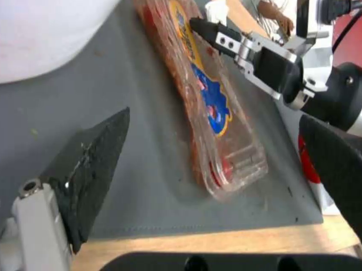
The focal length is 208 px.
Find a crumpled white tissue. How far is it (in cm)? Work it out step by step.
Location: (217, 8)
Opposite edges: (204, 8), (228, 12)
Size in the image = √((228 - 204)² + (12 - 8)²) = 24 px
Actual size ≈ 4.5 cm
Distance = focal length · actual size / size in the image = 208 · 4.5 / 24 = 39.0 cm
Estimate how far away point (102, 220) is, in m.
0.123
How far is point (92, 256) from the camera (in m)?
0.112
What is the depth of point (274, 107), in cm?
46.0
